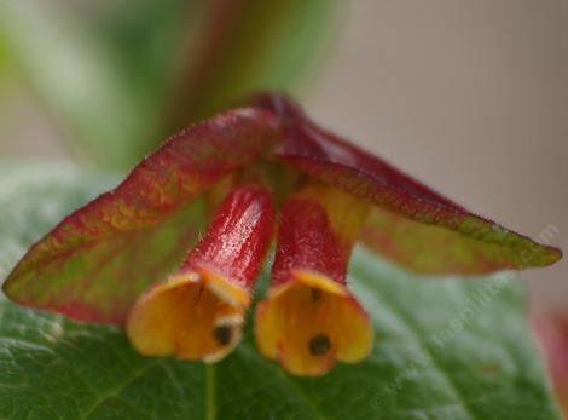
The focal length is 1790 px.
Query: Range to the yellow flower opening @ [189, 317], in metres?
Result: About 0.117 m.
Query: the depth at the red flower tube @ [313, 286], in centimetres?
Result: It's about 11.3 cm away.
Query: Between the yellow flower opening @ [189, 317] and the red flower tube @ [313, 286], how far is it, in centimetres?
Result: 0.9 cm
